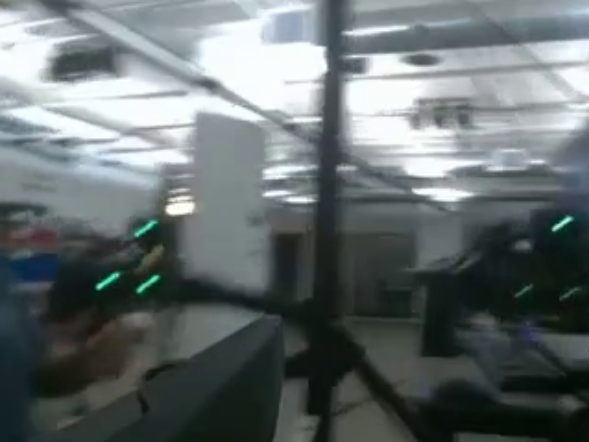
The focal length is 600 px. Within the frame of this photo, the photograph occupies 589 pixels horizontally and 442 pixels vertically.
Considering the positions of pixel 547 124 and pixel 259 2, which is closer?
pixel 259 2

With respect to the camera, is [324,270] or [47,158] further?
[47,158]

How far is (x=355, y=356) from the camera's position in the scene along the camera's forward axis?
81.5cm

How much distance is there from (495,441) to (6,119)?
4.505 m

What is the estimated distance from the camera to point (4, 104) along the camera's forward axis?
15.319 feet

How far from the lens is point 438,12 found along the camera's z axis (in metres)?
3.722

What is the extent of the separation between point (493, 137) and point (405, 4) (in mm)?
1348

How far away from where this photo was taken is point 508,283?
2.218 ft

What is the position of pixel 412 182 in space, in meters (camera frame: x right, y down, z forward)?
(0.933, -0.303, 4.644)

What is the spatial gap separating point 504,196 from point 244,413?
4718 millimetres

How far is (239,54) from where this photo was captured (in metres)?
4.447

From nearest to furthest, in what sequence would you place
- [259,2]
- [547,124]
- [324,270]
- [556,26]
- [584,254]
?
[584,254] → [324,270] → [556,26] → [259,2] → [547,124]

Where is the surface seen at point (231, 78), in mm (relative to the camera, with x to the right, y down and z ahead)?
(-456, -1077, 4707)

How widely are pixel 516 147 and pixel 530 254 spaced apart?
4.092 meters

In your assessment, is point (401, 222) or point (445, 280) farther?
point (401, 222)

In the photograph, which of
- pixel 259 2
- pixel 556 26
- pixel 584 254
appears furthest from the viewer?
pixel 259 2

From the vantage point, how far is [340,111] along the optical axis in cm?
87.2

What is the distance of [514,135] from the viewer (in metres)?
4.471

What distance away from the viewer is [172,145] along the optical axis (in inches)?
190.32

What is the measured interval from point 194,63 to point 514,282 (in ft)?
13.737

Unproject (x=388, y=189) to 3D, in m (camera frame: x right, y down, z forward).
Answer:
(0.738, -0.242, 4.613)

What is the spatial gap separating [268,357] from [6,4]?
14.943ft

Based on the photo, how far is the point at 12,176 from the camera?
450.4 centimetres
